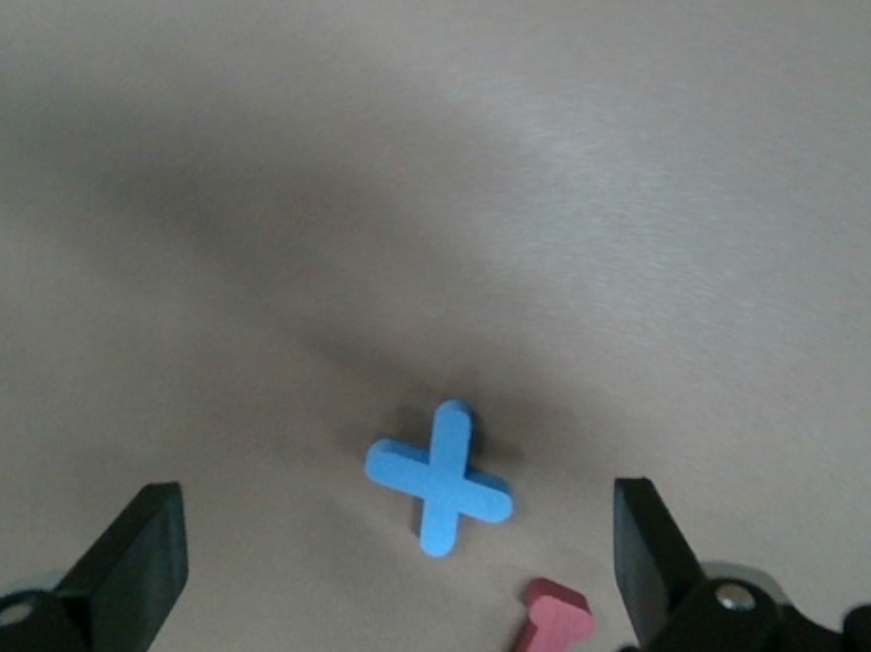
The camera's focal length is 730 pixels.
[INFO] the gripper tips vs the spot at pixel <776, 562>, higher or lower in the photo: higher
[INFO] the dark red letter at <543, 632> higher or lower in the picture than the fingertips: lower
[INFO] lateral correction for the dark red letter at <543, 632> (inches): right by 1.4
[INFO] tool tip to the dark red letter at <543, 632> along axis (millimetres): 12
